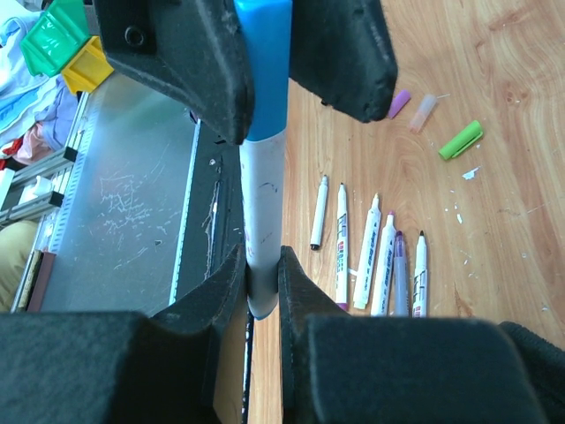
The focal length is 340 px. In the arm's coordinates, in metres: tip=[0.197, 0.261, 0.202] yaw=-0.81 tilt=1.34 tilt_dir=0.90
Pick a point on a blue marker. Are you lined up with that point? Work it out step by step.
Blue marker: pixel (266, 19)
Spot straight below the gripper: (382, 313)
Error right in the image: about 0.053 m (as if seen from straight overhead; perspective puts the point's pixel left of the landing spot)
Error up in the image: about 0.015 m
Image right, in the arm's axes = (cos(yaw), sin(yaw)) = (cos(-0.81), sin(-0.81)) = (0.689, -0.724)
Image up, in the arm's axes = (-sin(yaw), cos(yaw)) = (0.724, 0.689)
Move = error right * image right + error up * image up = 0.053 * (0.689, -0.724) + 0.015 * (0.724, 0.689) = (0.047, -0.028) m
Goal = tip + move = (0.197, 0.261) + (0.047, -0.028) = (0.244, 0.233) m
Length of the move = sqrt(0.047^2 + (-0.028)^2) = 0.055 m
Lined up (within 0.02 m)? 0.055 >= 0.02, so no
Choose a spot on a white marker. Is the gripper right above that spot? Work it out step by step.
White marker: pixel (362, 291)
Spot straight below the gripper: (382, 313)
Error right in the image: about -0.014 m
Error up in the image: about 0.019 m
Image right, in the arm's axes = (cos(yaw), sin(yaw)) = (cos(-0.81), sin(-0.81)) = (0.689, -0.724)
Image up, in the arm's axes = (-sin(yaw), cos(yaw)) = (0.724, 0.689)
Move = error right * image right + error up * image up = -0.014 * (0.689, -0.724) + 0.019 * (0.724, 0.689) = (0.004, 0.023) m
Goal = tip + move = (0.197, 0.261) + (0.004, 0.023) = (0.201, 0.284) m
Length of the move = sqrt(0.004^2 + 0.023^2) = 0.023 m
Lined up (within 0.02 m)? 0.023 >= 0.02, so no
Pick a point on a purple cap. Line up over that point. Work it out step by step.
Purple cap: pixel (401, 99)
Spot straight below the gripper: (382, 313)
Error right in the image: about 0.049 m
Error up in the image: about 0.213 m
Image right, in the arm's axes = (cos(yaw), sin(yaw)) = (cos(-0.81), sin(-0.81)) = (0.689, -0.724)
Image up, in the arm's axes = (-sin(yaw), cos(yaw)) = (0.724, 0.689)
Move = error right * image right + error up * image up = 0.049 * (0.689, -0.724) + 0.213 * (0.724, 0.689) = (0.188, 0.111) m
Goal = tip + move = (0.197, 0.261) + (0.188, 0.111) = (0.385, 0.372) m
Length of the move = sqrt(0.188^2 + 0.111^2) = 0.218 m
Lined up already (within 0.02 m)? 0.218 >= 0.02, so no
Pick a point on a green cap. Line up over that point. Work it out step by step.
Green cap: pixel (462, 141)
Spot straight below the gripper: (382, 313)
Error right in the image: about 0.093 m
Error up in the image: about 0.142 m
Image right, in the arm's axes = (cos(yaw), sin(yaw)) = (cos(-0.81), sin(-0.81)) = (0.689, -0.724)
Image up, in the arm's axes = (-sin(yaw), cos(yaw)) = (0.724, 0.689)
Move = error right * image right + error up * image up = 0.093 * (0.689, -0.724) + 0.142 * (0.724, 0.689) = (0.167, 0.031) m
Goal = tip + move = (0.197, 0.261) + (0.167, 0.031) = (0.364, 0.292) m
Length of the move = sqrt(0.167^2 + 0.031^2) = 0.170 m
Lined up already (within 0.02 m)? 0.170 >= 0.02, so no
